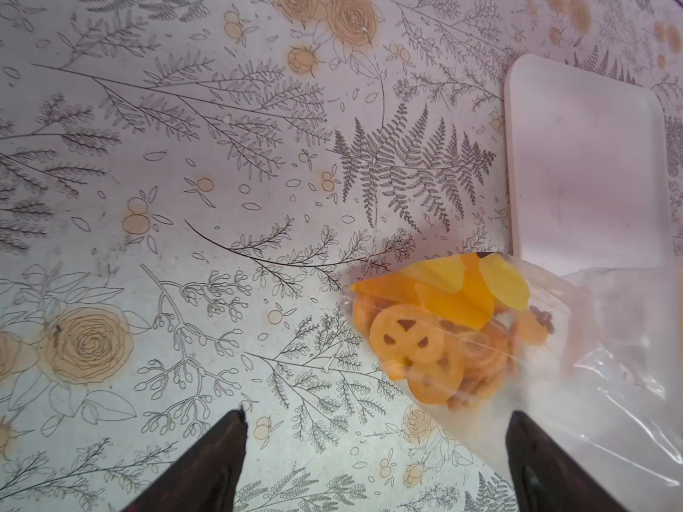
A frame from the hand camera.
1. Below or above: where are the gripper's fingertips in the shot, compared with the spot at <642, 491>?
above
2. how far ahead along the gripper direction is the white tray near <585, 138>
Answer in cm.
29.5
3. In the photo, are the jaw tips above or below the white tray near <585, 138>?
below
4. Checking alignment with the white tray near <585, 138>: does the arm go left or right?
right
